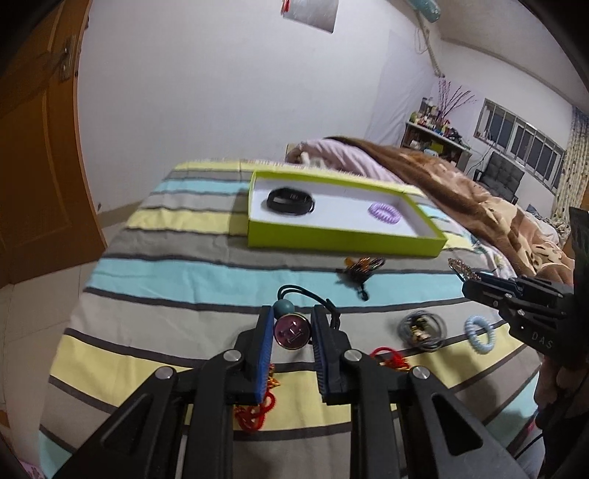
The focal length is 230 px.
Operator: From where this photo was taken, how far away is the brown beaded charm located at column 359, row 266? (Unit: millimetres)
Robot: 222 millimetres
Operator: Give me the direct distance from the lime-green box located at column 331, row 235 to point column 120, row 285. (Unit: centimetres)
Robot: 22.5 centimetres
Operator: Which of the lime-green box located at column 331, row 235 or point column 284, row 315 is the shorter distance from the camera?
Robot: Point column 284, row 315
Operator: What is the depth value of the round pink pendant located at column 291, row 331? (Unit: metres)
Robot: 0.108 metres
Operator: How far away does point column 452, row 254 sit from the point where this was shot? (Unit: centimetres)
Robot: 30.7 centimetres
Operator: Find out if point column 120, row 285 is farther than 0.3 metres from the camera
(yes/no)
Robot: No
